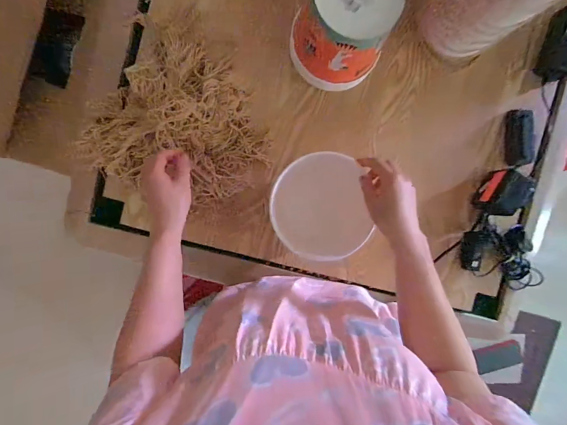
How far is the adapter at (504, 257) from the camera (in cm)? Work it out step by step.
Edge pixels: (461, 267), (535, 267)
True size ≈ 14.7 cm
Apparent size = 535 - 461 = 74 px
Focal length ≈ 320 px
Depth = focal length * true size / apparent size = 320 * 14.7 / 74 = 63.6 cm
